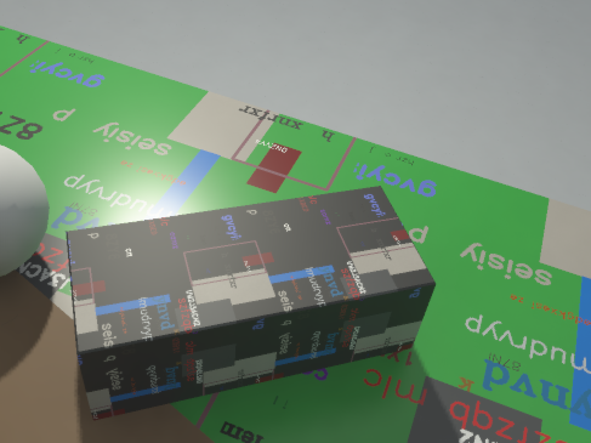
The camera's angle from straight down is 45°.
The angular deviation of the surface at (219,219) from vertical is 90°.
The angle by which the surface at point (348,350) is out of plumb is 0°.
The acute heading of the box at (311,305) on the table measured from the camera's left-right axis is 17°.
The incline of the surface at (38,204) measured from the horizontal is 75°.
